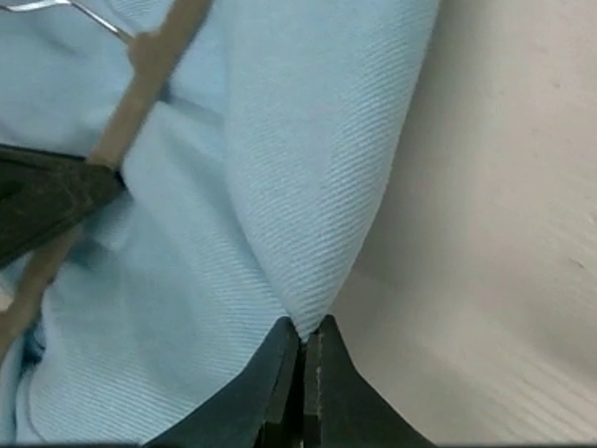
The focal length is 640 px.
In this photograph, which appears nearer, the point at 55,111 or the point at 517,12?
the point at 517,12

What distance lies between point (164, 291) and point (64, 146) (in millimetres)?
89

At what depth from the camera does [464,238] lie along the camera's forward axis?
200 mm

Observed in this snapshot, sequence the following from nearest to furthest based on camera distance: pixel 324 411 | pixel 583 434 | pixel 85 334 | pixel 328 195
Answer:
pixel 324 411 < pixel 328 195 < pixel 583 434 < pixel 85 334

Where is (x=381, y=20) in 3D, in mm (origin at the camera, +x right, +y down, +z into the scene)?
(21, -51, 159)

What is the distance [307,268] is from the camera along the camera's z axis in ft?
0.486

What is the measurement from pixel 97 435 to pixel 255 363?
0.137m

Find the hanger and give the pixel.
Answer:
(161,37)

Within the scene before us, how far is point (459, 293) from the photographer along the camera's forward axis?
7.93 inches

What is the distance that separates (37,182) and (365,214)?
153 millimetres

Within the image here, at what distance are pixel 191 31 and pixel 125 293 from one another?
0.331 feet

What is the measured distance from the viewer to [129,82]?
0.258 meters

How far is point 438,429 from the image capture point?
207 millimetres

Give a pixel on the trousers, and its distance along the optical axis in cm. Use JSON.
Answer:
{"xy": [299, 100], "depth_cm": 16.9}

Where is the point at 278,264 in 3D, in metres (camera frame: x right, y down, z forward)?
(-0.005, 0.010, 0.154)

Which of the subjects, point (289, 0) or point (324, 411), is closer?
point (324, 411)

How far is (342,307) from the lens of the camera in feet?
0.745

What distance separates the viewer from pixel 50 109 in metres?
0.280

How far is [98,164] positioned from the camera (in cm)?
26.0
